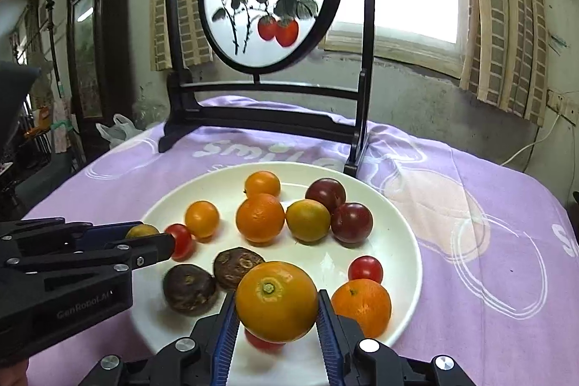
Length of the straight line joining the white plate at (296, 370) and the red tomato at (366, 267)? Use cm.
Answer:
Around 9.1 cm, point to point.
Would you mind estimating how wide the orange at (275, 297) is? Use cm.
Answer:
About 3.5 cm across.
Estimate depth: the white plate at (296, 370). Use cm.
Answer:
Depth: 14.8 cm.
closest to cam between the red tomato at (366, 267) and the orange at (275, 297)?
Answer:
The orange is nearer.
